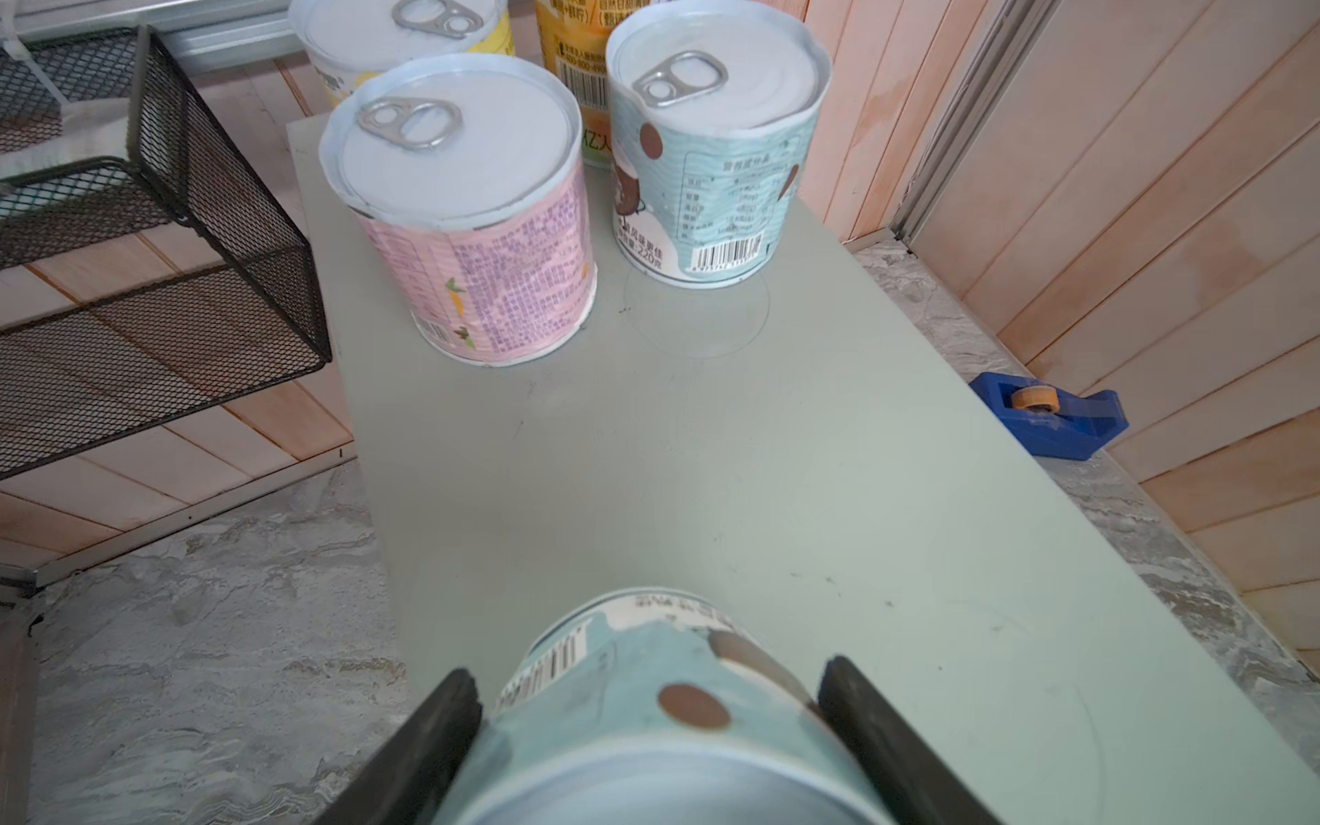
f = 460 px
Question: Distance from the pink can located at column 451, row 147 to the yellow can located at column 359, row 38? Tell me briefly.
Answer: The distance is about 6.7 cm.

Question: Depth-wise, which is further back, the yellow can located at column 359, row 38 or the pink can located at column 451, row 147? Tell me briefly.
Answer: The yellow can is the farther one.

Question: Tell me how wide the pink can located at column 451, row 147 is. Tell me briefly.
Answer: I'd say 6.5 cm.

